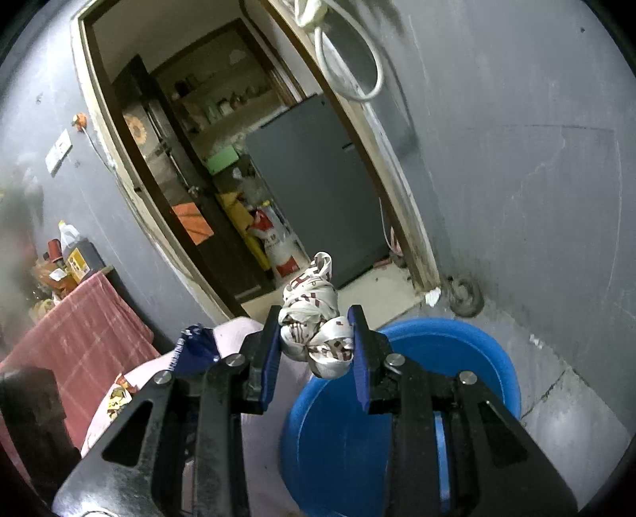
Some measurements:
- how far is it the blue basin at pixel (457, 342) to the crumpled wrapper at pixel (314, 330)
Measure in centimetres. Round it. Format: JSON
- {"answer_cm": 23}
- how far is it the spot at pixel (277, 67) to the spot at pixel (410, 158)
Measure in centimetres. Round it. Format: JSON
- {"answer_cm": 149}
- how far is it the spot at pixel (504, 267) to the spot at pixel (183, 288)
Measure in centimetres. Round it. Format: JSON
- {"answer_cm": 97}
